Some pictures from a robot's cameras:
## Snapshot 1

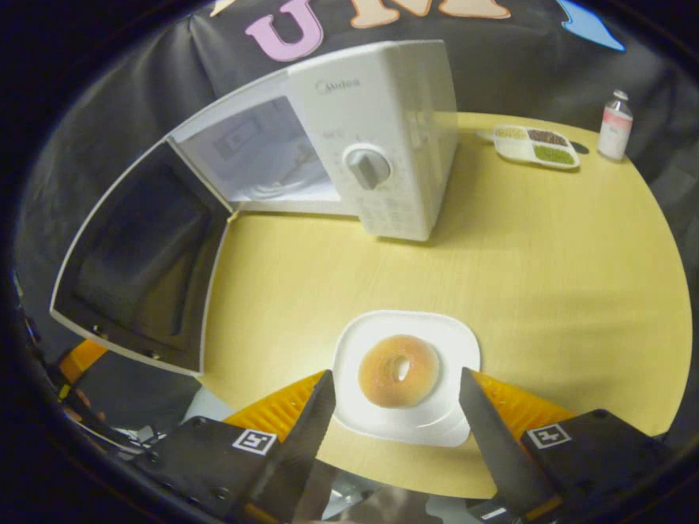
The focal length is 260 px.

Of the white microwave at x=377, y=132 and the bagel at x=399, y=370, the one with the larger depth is the bagel.
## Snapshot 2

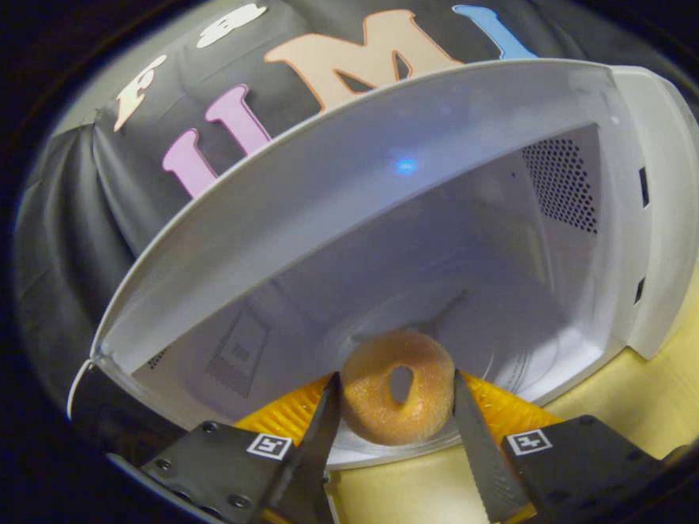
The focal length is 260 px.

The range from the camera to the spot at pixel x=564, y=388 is 116 mm.
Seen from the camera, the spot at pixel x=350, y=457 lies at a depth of 156 mm.
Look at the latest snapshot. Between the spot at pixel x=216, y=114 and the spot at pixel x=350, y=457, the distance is 705 mm.
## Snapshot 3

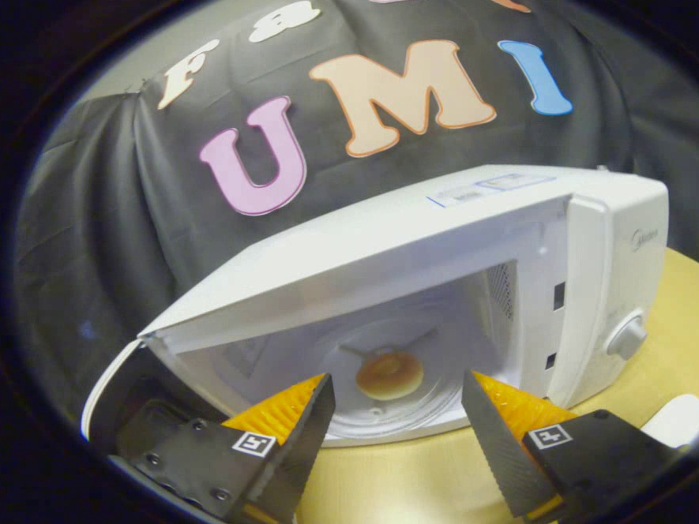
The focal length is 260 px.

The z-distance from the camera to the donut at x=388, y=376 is 268 mm.
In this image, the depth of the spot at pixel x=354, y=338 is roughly 393 mm.
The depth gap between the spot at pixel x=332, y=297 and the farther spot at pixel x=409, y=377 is 124 mm.
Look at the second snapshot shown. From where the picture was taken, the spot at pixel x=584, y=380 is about 122 mm away.
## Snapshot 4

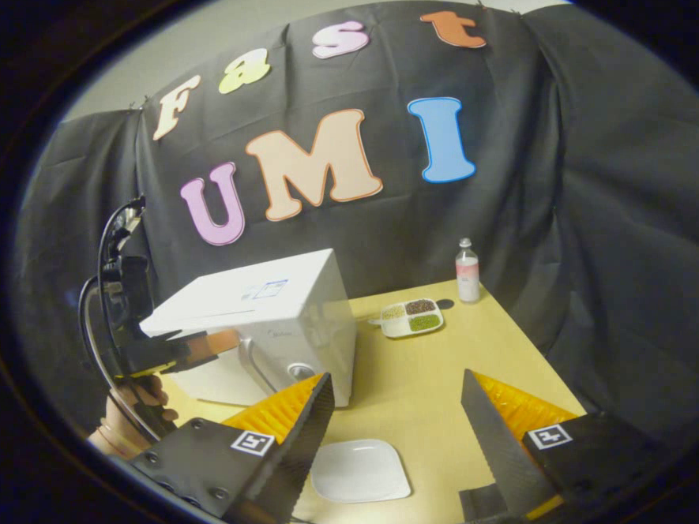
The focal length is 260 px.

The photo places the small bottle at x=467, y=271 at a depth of 580 mm.
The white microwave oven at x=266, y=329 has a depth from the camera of 323 mm.
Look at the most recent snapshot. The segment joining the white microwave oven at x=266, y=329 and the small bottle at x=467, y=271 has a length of 488 mm.
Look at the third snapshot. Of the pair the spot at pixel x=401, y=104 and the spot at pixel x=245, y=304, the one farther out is the spot at pixel x=401, y=104.
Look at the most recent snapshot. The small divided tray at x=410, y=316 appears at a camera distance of 621 mm.
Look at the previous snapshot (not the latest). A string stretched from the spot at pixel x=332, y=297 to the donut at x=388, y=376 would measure 198 mm.
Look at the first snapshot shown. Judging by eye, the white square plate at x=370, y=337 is 245 mm from the camera.
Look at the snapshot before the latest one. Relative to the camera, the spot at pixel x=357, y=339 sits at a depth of 386 mm.
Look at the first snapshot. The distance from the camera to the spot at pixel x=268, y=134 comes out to 307 mm.
